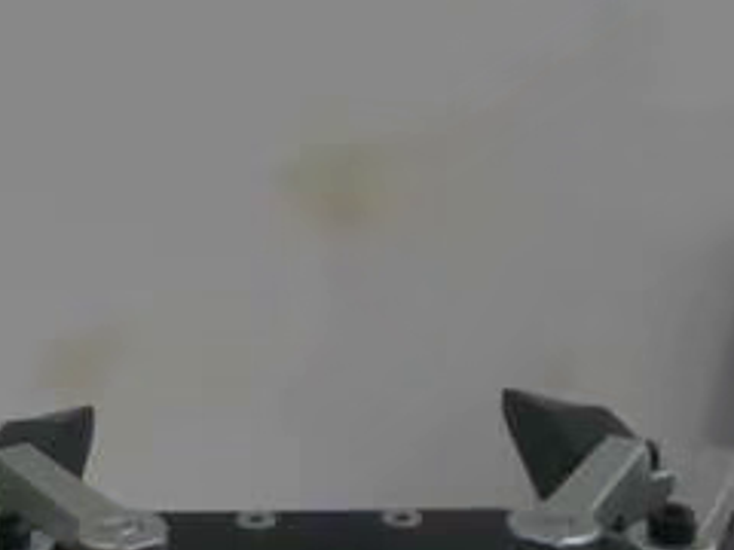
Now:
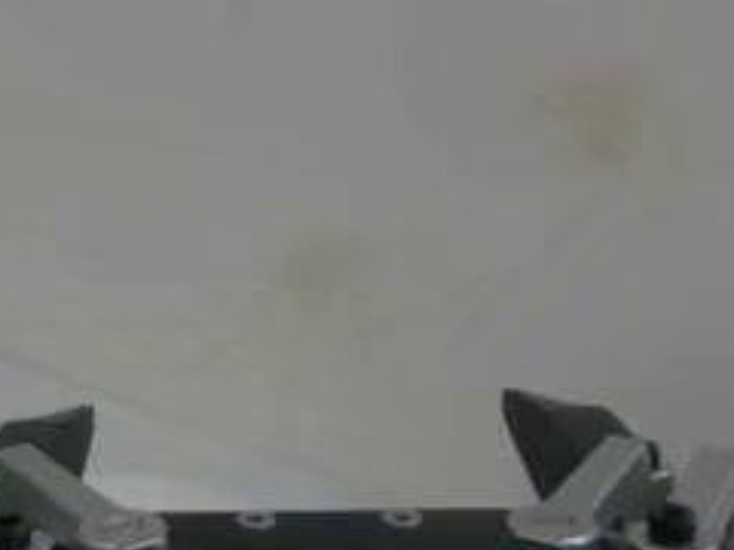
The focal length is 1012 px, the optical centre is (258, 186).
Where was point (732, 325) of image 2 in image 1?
[483, 377]
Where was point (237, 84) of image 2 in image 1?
out of view
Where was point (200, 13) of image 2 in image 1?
out of view
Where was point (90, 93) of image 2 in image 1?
out of view
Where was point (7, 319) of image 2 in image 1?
out of view
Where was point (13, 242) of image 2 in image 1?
out of view
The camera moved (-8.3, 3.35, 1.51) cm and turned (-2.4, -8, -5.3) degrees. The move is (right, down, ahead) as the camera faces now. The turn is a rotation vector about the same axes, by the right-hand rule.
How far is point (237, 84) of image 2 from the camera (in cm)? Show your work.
In image 1: out of view, so can't triangulate
Depth ≈ 73.6 cm
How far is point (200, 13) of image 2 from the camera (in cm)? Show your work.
In image 1: out of view, so can't triangulate
Depth ≈ 73.4 cm
